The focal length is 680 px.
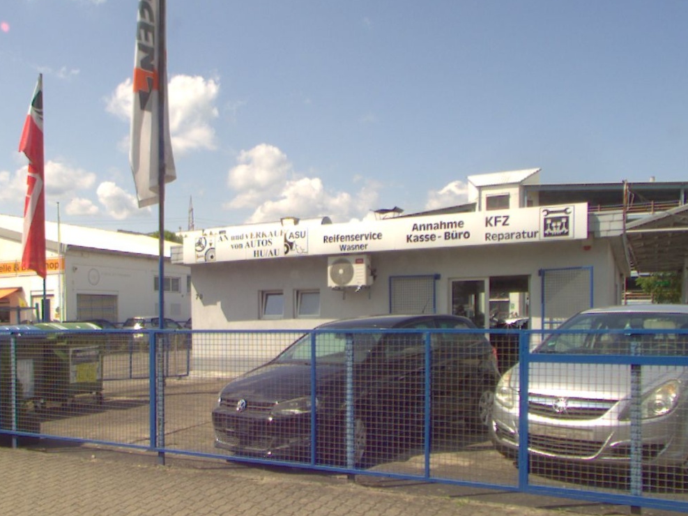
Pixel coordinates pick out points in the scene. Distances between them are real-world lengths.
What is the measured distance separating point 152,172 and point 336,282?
9109 millimetres

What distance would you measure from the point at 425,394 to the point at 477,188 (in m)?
75.8

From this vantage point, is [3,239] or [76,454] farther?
[3,239]

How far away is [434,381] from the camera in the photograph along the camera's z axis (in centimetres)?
533

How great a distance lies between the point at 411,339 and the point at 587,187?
74673 millimetres

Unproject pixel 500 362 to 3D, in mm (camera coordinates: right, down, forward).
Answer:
(1125, 745, 5181)

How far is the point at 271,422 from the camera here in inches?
228

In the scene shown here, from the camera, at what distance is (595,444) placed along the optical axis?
5.08m

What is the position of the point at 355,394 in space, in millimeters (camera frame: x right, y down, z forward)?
(87, 1060, 5557)

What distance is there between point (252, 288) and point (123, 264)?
17.9 m

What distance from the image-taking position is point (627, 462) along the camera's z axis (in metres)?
5.54

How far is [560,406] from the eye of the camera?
543 cm

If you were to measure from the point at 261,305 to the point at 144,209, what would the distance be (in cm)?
1029

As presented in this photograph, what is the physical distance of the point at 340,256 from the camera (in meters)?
15.9

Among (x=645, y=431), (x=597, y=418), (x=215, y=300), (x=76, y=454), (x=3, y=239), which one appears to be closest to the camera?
(x=645, y=431)

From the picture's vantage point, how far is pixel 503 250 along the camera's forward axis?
47.8ft

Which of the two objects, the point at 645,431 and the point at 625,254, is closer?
the point at 645,431

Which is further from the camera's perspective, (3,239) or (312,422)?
(3,239)

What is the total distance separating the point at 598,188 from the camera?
7537 centimetres

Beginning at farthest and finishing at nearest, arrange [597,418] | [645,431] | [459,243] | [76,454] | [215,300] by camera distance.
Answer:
[215,300] > [459,243] > [76,454] > [597,418] > [645,431]

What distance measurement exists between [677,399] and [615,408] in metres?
0.53

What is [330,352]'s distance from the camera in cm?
573

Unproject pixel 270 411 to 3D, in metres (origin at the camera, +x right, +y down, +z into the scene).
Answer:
(-0.69, 1.38, 6.30)
